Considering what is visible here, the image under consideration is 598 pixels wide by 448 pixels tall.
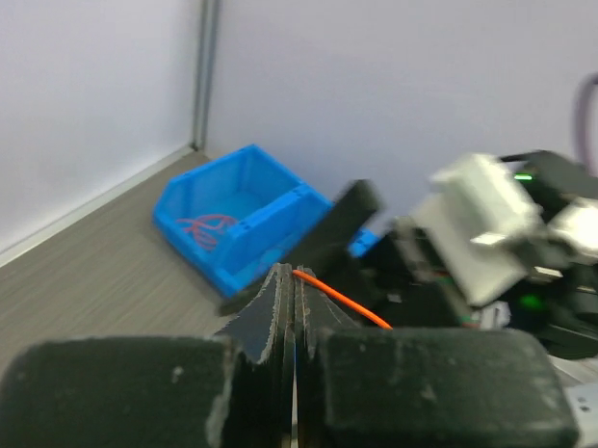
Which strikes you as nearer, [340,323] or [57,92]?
[340,323]

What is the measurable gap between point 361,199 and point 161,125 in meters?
0.686

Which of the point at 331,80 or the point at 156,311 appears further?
the point at 331,80

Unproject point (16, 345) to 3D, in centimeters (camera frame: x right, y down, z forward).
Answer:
(-38.2, 16.4, 50.7)

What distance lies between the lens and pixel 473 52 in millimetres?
550

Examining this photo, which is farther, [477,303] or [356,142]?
[356,142]

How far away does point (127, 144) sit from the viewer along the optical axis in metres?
0.731

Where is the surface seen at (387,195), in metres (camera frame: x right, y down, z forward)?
(0.177, -0.058, 0.754)

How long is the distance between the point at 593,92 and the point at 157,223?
69.1cm

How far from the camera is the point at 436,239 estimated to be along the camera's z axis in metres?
0.203

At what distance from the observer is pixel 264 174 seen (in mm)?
769

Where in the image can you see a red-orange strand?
(338,297)

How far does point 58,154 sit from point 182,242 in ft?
0.789

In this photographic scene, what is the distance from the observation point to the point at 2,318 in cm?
52.5

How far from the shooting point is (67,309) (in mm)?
557

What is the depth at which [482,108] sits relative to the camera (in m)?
0.584

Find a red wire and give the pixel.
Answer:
(210,226)

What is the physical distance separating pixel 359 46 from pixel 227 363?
0.677 metres

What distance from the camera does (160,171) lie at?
811 mm
